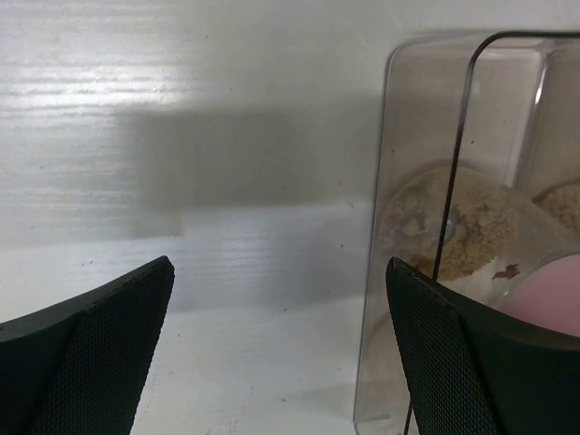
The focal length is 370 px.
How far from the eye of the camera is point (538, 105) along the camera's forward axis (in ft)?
0.557

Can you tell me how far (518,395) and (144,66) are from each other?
0.474ft

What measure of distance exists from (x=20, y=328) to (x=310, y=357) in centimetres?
15.5

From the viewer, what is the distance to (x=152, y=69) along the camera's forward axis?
135 millimetres

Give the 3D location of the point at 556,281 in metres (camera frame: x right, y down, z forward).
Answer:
(0.074, 0.018, 0.101)

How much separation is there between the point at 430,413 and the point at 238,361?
0.121m

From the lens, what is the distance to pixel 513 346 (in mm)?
61

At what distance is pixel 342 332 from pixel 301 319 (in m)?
0.027

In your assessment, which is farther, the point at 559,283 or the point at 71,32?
the point at 71,32

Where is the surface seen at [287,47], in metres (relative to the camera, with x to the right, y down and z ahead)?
(-0.001, -0.065, 0.140)

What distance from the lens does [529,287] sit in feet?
0.339

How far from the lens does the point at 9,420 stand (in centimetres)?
6.7

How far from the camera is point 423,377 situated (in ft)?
0.339

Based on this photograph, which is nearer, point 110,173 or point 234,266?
point 110,173

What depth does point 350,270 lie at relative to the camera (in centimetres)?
18.7

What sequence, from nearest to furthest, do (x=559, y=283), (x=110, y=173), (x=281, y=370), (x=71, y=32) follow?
(x=559, y=283) → (x=71, y=32) → (x=110, y=173) → (x=281, y=370)

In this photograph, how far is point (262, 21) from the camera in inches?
5.33

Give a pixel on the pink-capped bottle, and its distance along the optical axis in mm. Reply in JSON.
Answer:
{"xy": [558, 297], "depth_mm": 97}
